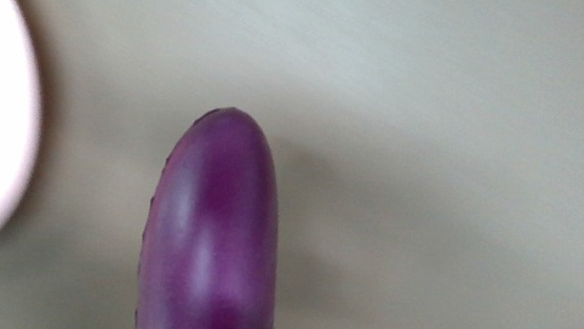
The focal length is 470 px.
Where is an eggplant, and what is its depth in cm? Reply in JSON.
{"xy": [209, 250], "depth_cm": 11.7}
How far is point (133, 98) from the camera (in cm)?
23.7
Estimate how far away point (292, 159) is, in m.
0.24
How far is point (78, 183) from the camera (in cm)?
25.3
